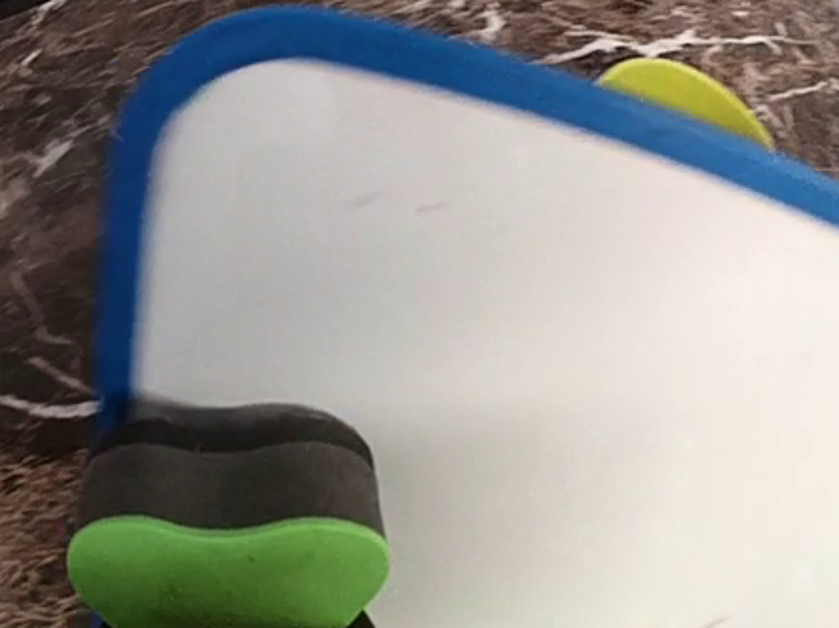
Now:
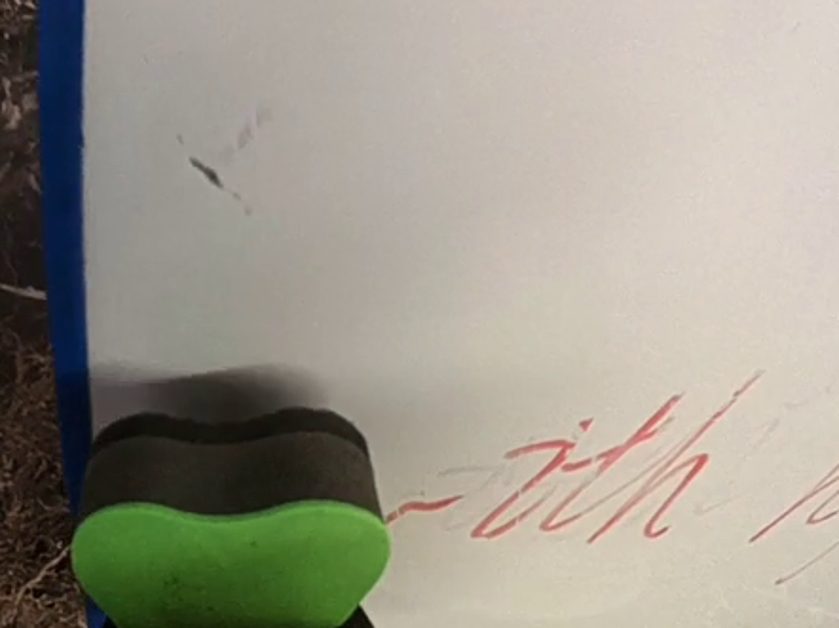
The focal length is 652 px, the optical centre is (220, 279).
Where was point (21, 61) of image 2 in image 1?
[12, 140]
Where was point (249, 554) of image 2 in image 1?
moved
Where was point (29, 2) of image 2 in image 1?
[24, 69]
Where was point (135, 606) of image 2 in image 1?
on the gripper
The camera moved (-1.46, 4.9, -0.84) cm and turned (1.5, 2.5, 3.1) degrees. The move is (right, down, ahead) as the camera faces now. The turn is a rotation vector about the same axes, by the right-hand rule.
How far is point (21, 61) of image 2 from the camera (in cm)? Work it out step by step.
Match in image 1: (12, 140)
Lens distortion: too large to triangulate
Depth by eye ≈ 26.8 cm
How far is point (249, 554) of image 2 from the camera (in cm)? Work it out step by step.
Match in image 1: it moved, so can't triangulate
Depth by eye ≈ 6.9 cm
